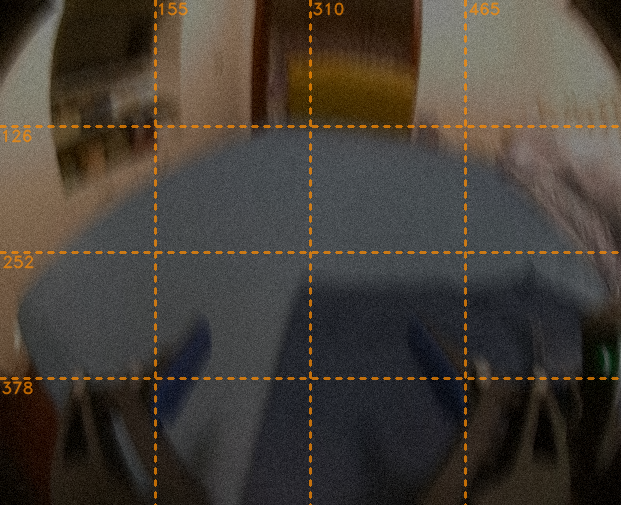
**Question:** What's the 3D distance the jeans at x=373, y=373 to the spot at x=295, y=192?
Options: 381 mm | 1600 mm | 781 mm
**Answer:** 381 mm

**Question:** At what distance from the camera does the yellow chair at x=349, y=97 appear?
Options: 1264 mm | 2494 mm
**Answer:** 1264 mm

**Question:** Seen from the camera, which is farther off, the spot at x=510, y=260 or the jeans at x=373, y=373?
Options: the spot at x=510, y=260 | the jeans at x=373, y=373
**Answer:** the spot at x=510, y=260

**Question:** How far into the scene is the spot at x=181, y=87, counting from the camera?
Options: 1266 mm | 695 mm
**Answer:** 1266 mm

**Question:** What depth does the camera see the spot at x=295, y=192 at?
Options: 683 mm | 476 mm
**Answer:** 476 mm

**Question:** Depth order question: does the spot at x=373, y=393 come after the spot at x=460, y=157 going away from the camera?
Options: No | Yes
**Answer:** No

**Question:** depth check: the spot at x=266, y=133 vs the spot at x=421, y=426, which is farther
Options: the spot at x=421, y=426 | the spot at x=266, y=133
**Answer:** the spot at x=266, y=133

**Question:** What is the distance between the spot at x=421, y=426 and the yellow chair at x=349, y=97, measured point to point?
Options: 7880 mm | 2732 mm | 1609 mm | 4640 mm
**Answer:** 1609 mm

